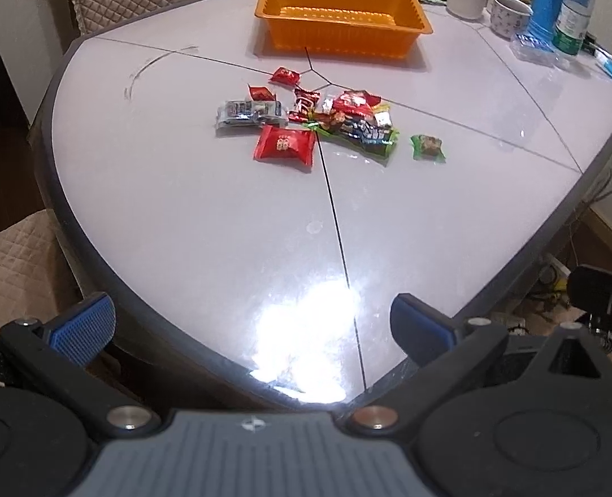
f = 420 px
**distance camera the red packet at x=284, y=144
Report lengths in cm.**
46.4 centimeters

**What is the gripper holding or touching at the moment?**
The gripper isn't holding or touching anything.

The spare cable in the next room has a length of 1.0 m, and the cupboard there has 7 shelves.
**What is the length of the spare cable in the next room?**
The spare cable is 1.0 m long.

**Looking at this photo, what's the depth of the small green packet at x=426, y=146 in cm?**
49.2 centimeters

**Say how far the small green packet at x=426, y=146 is from the empty orange tray at x=342, y=31. Report lengths in cm.**
24.1 centimeters

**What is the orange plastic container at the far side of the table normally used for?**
It is normally used for holding or storing small items.

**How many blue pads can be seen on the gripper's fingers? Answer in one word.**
Two

**Work out how far the red packet at x=284, y=144 is from the table at x=188, y=157. Report lengths in cm.**
11.6 centimeters

